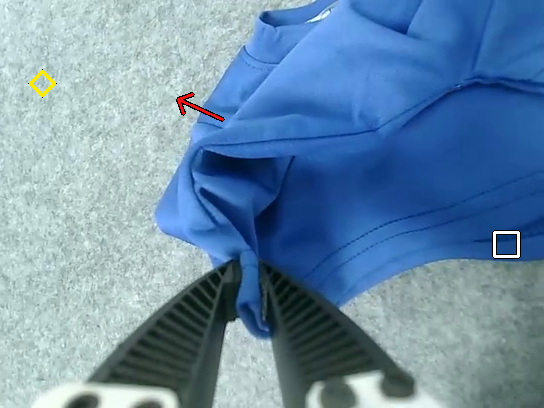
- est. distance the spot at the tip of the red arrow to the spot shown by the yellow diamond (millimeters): 130
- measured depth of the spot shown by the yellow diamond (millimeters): 301
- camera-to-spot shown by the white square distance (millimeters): 171
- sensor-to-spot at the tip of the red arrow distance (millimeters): 253
